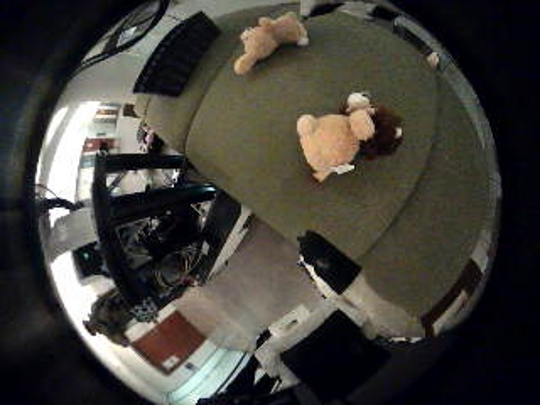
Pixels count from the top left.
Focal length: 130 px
the surface at x=259, y=255 camera depth (centimetres)	85.6
the surface at x=378, y=139 depth (centimetres)	10.5
distance between the surface at x=259, y=255 and the surface at x=253, y=183 (centimetres)	73.5
the surface at x=334, y=203 ↔ the surface at x=233, y=289 distance (centimetres)	128.7
the surface at x=233, y=289 observed depth (centimetres)	103.9
